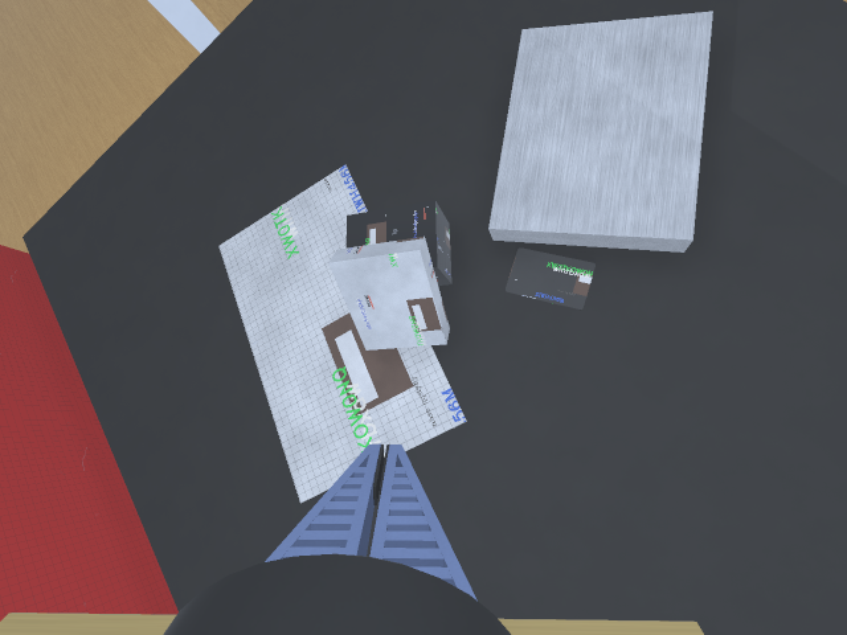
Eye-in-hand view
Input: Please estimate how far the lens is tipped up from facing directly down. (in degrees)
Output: approx. 21 deg
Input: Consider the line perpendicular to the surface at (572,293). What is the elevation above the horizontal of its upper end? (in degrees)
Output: approx. 90 deg
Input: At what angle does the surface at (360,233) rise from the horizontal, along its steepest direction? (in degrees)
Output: approx. 0 deg
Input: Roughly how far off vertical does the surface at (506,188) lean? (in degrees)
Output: approx. 90 deg
